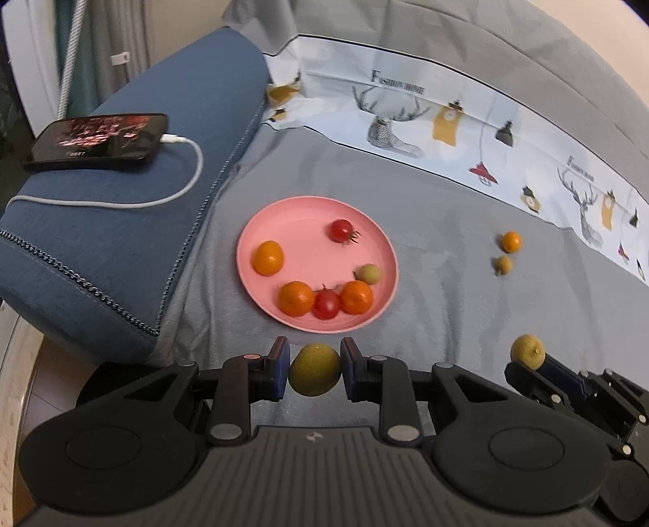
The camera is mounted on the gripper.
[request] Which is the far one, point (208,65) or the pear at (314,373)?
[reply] The more distant is point (208,65).
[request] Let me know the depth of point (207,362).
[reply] Maybe 0.276 m.
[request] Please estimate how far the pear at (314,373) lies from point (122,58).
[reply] roughly 0.787 m
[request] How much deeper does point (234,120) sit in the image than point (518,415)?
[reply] About 0.331 m.
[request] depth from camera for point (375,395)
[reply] Depth: 0.098 m.
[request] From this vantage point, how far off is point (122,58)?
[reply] Maybe 0.461 m.
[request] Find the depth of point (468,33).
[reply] Approximately 0.418 m.
